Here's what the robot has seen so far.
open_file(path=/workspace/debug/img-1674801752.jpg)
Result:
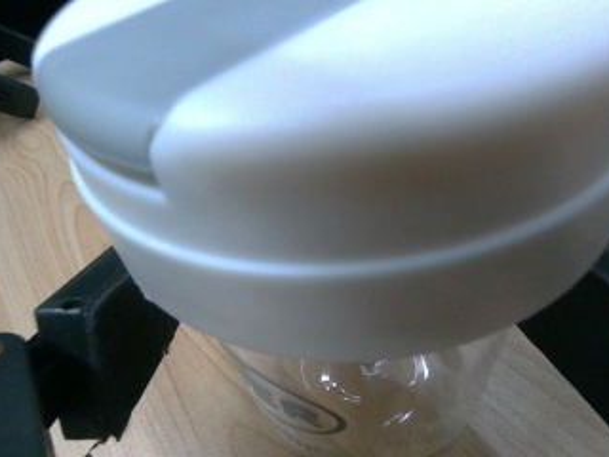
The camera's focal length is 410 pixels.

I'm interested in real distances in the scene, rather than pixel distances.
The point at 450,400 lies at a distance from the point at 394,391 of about 20 mm.
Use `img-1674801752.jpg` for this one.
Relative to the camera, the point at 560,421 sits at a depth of 118 mm.
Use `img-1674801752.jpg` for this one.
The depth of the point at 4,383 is 54 mm.
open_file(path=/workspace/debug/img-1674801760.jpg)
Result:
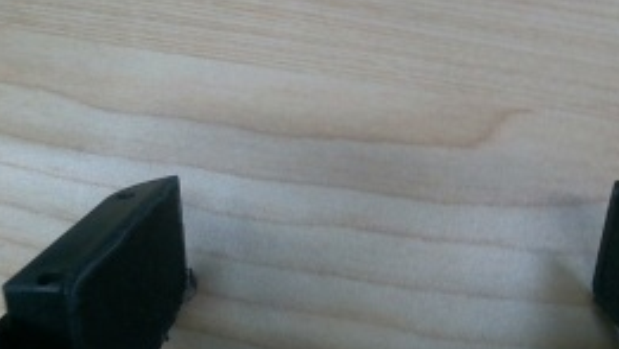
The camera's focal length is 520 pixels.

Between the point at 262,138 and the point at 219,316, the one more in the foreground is the point at 219,316.
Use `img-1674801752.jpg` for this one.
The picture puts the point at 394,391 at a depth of 115 mm.
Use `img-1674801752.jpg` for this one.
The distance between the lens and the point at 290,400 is 126 mm.
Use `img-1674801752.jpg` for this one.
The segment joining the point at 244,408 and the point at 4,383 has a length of 90 mm.
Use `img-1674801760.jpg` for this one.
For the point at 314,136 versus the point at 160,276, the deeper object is the point at 314,136.
